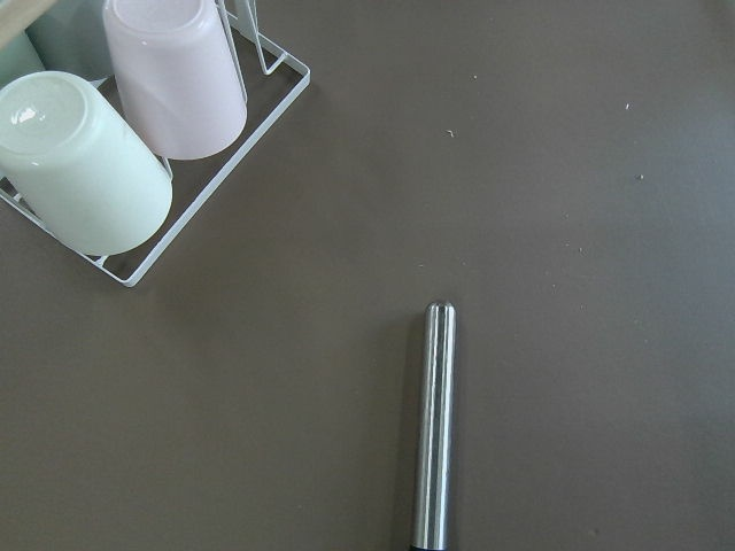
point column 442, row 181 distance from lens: 448 mm.
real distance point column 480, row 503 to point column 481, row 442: 43 mm.
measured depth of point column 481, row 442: 399 mm.
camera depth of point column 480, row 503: 388 mm.
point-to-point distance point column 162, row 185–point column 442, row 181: 229 mm.
